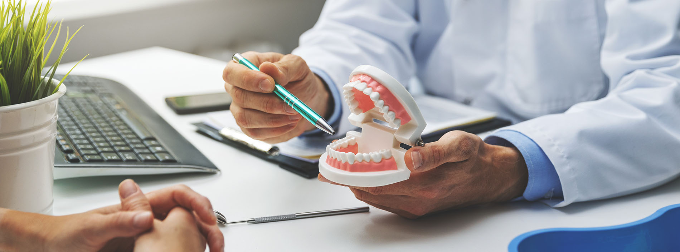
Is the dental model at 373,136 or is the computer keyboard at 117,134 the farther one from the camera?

the computer keyboard

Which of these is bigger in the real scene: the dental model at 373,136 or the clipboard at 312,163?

the clipboard

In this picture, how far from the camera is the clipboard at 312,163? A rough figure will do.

approximately 764 millimetres

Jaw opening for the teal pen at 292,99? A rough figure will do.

approximately 10 millimetres

